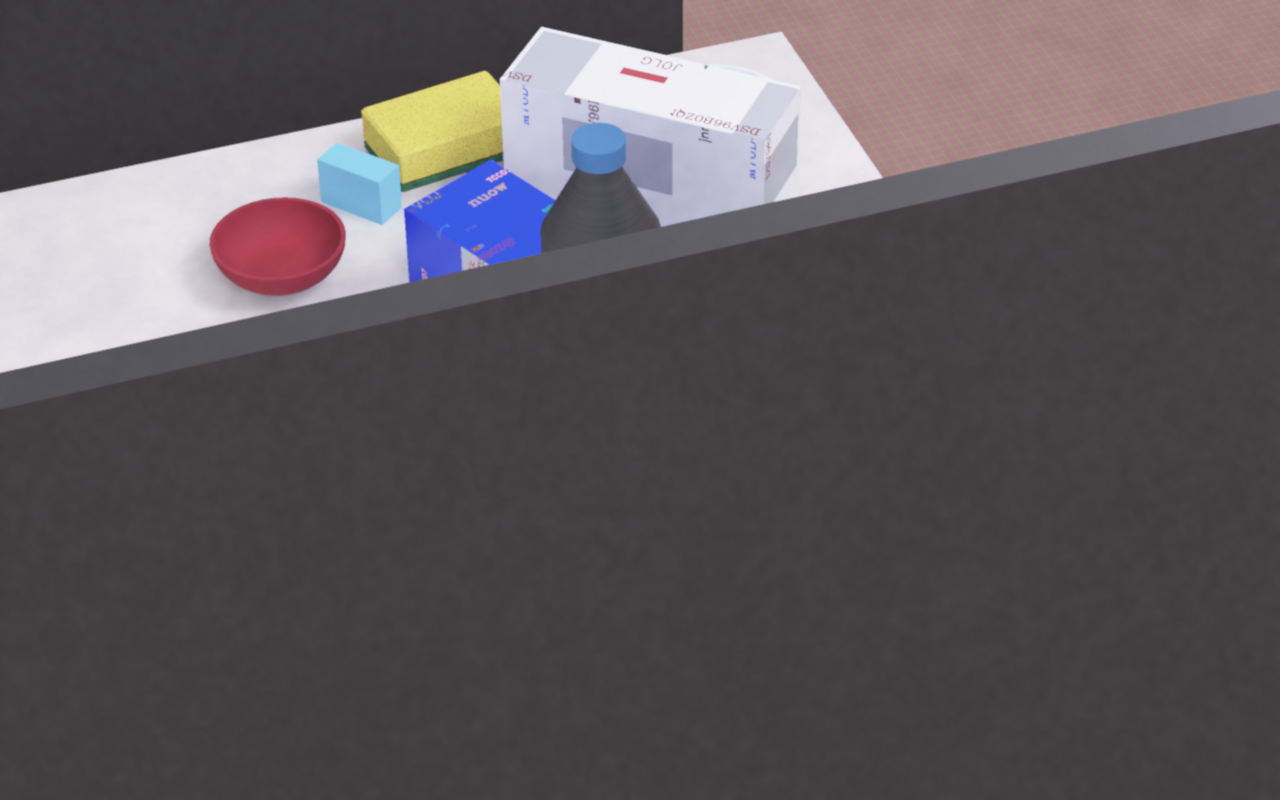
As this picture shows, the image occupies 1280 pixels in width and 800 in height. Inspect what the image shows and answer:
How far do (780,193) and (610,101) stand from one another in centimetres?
12.2

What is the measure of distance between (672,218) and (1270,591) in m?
0.639

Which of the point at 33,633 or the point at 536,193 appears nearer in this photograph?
the point at 33,633

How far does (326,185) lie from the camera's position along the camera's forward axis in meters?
1.997

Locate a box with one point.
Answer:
(666,121)

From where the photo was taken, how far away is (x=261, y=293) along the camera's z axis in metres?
1.917

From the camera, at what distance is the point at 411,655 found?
124.2cm

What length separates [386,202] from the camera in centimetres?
198.4

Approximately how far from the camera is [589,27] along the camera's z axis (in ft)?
7.819

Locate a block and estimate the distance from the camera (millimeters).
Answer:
(359, 183), 1978 millimeters

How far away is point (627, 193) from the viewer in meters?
1.720

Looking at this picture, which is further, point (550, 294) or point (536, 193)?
point (536, 193)

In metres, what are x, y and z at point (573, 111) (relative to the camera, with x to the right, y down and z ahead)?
(-0.041, -0.178, 1.926)

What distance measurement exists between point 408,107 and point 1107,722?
2.590 ft

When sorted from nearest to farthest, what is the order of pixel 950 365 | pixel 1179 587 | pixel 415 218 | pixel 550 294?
pixel 550 294, pixel 950 365, pixel 1179 587, pixel 415 218

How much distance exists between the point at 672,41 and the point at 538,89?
0.507m

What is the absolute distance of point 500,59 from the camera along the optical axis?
2374mm

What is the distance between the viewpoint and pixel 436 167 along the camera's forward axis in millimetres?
2016

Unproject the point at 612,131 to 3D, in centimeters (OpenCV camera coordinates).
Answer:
(-1.5, -14.7, 171.2)
